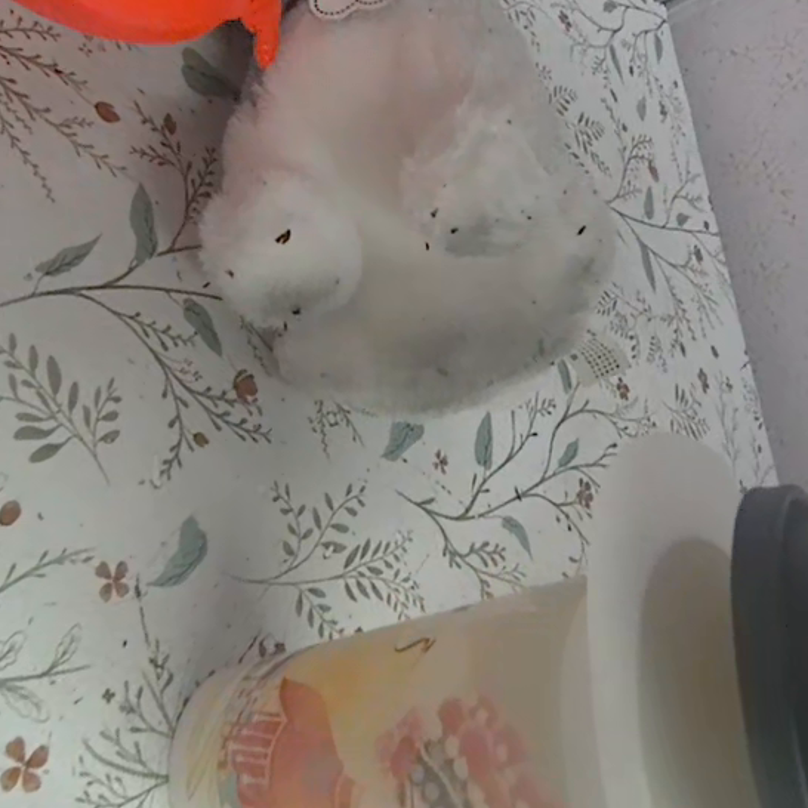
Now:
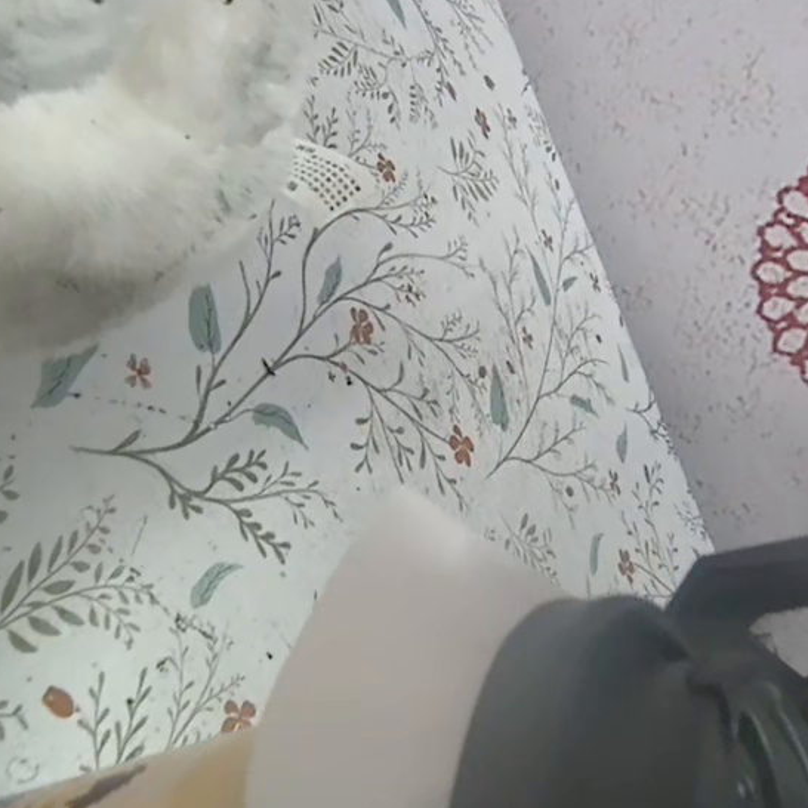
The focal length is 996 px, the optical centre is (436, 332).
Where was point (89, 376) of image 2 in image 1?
[414, 451]
